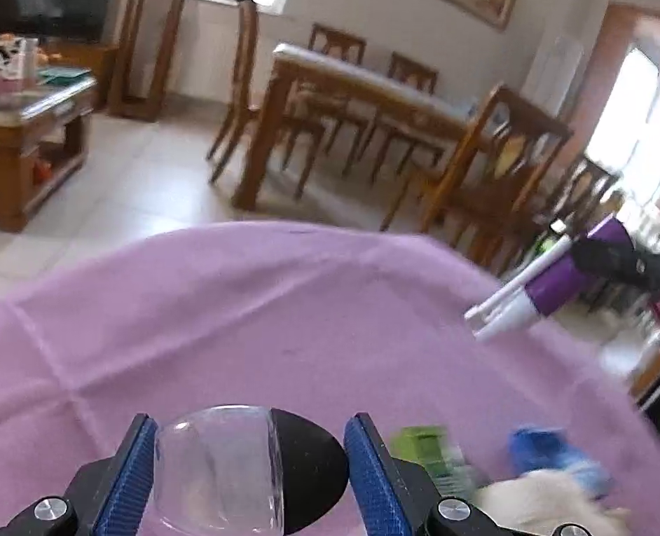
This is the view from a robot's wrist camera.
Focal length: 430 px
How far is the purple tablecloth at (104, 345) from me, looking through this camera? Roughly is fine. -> 20 centimetres
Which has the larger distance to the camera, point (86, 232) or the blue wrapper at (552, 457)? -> point (86, 232)
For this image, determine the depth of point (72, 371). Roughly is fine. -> 17 centimetres
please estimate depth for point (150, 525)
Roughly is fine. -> 14 centimetres
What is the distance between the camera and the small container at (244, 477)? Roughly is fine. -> 11 centimetres
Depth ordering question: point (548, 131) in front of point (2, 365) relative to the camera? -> nope
